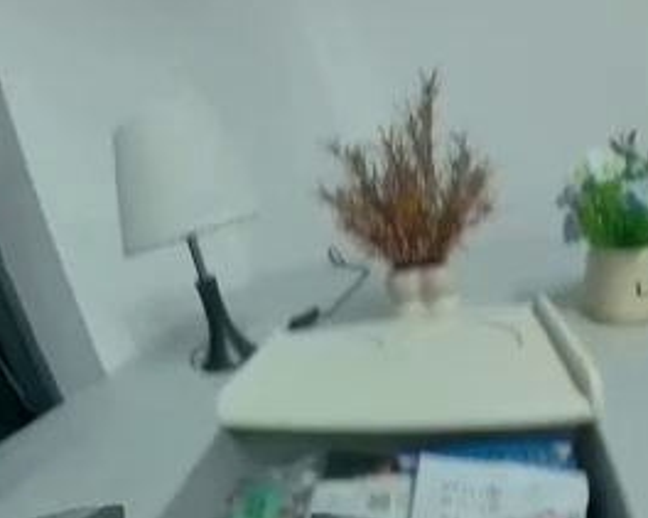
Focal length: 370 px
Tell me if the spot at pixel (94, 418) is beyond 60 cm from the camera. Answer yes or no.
No
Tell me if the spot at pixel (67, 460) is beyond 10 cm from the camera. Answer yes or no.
Yes
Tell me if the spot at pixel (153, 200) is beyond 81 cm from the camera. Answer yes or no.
No
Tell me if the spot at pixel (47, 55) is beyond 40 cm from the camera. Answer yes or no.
Yes
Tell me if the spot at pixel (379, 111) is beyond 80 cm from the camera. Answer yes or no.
Yes
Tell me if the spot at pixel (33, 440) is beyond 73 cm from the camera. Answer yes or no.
No
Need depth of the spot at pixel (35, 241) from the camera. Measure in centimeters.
57.2
